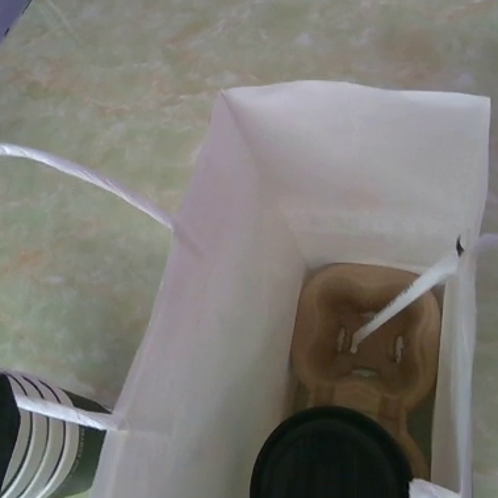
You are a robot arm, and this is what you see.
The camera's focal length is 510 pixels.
<question>How should I move, left or right, to get my gripper in line with the takeout coffee at (333,467)?
[1] left
[2] right</question>
<answer>2</answer>
<question>Would a 7.8 cm advance of the TCP along its approach vector fall short of the white bag at (346,178)?
[1] Yes
[2] No</question>
<answer>1</answer>
<question>Does aligning the hand with the carrier at (365,335) involve moving right?
[1] Yes
[2] No</question>
<answer>1</answer>
<question>To aim the TCP right at the takeout coffee at (333,467), is that up or down in the image?
[1] up
[2] down</question>
<answer>2</answer>
<question>Along the approach direction, how far must the gripper still advance to reach the takeout coffee at (333,467)?
[1] 11.3 cm
[2] 16.4 cm</question>
<answer>1</answer>
